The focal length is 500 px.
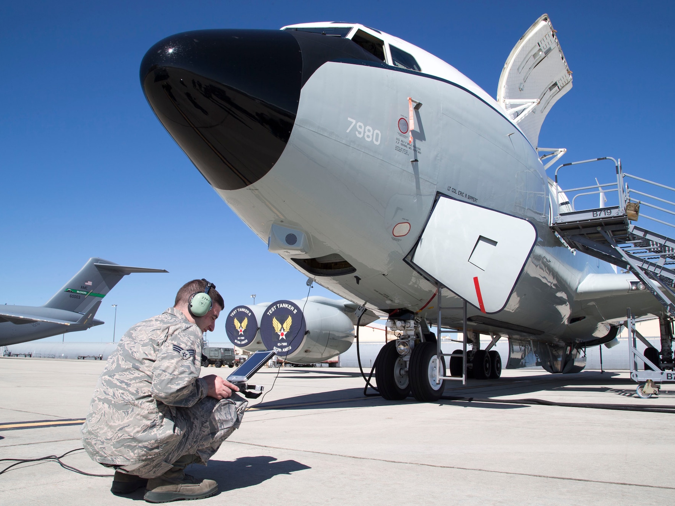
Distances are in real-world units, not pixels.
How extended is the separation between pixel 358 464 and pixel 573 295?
839cm

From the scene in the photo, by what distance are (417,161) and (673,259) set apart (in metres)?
6.83

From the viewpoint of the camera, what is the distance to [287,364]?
2421cm

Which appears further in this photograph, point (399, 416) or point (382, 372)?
point (382, 372)

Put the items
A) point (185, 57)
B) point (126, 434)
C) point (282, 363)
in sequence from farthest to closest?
point (282, 363), point (185, 57), point (126, 434)

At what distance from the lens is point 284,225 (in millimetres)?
5829

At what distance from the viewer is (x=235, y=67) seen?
15.8 feet

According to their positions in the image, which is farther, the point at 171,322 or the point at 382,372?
the point at 382,372

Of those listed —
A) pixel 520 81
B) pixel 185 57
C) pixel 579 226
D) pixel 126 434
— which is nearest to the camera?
pixel 126 434

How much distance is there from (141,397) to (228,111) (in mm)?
3069

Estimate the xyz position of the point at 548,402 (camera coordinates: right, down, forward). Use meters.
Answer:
(3.05, 2.17, 7.24)

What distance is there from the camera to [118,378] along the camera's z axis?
2594mm

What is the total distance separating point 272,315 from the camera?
13505 millimetres

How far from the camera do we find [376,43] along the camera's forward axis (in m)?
6.18

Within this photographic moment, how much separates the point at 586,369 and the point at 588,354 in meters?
2.78

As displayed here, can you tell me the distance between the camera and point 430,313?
25.5 feet

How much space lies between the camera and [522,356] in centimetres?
1337

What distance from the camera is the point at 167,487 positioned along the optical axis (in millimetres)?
2627

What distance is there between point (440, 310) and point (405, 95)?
2.88 m

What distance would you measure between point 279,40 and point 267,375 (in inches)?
559

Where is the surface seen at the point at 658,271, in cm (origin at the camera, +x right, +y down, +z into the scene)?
(551, 32, 857)

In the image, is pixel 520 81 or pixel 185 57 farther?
pixel 520 81

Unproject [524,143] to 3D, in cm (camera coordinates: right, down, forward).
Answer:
(301, -176, 806)
